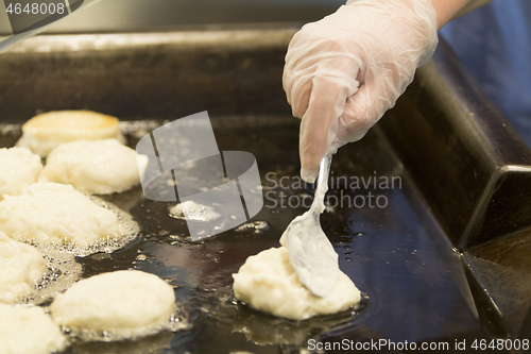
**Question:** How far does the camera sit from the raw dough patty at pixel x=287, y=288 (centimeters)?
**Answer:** Estimated at 57.9 centimeters.

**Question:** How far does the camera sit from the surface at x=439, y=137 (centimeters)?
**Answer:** Estimated at 74.9 centimeters.

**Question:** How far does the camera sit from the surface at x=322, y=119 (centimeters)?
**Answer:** Estimated at 58.2 centimeters.

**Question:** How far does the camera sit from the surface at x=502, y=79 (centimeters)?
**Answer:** Estimated at 82.4 centimeters.

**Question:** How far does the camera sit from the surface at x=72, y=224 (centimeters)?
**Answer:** Estimated at 66.1 centimeters.

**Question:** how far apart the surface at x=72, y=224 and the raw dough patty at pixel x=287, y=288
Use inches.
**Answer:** About 7.8 inches.

